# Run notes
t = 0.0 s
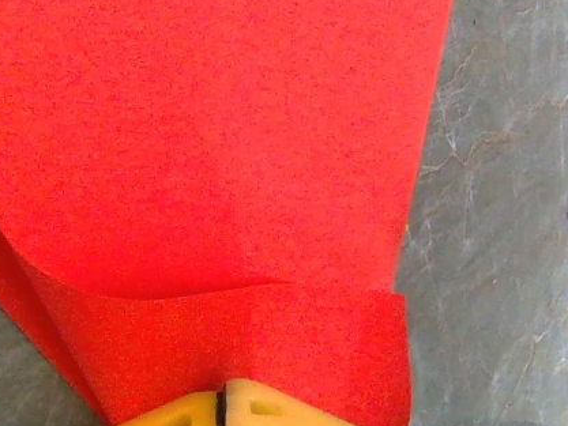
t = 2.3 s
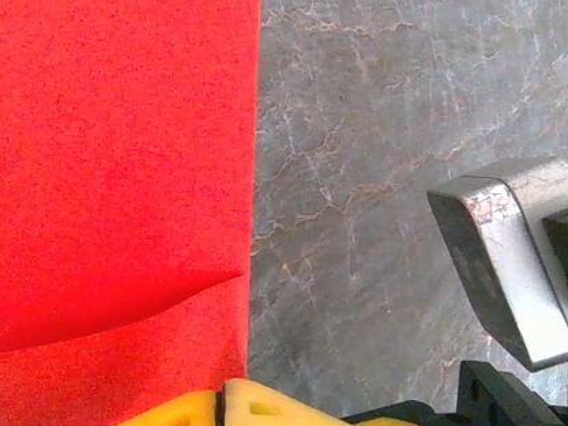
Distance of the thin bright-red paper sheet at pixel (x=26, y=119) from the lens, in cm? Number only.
9.9

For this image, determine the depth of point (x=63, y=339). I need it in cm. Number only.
10.6

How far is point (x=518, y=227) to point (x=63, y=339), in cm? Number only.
9.6

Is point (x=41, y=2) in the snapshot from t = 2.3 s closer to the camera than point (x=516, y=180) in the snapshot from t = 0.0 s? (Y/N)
Y.

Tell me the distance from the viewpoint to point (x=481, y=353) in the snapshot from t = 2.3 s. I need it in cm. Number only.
26.8

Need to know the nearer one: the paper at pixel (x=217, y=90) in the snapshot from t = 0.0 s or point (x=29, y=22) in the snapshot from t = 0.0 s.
point (x=29, y=22) in the snapshot from t = 0.0 s

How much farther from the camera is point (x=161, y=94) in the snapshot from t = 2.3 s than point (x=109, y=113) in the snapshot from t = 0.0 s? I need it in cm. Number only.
5.1

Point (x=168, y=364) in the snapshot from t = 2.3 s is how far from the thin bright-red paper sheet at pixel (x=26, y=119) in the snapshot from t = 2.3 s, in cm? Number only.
6.1

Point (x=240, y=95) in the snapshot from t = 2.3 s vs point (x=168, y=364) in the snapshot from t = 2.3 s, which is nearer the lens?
point (x=168, y=364) in the snapshot from t = 2.3 s

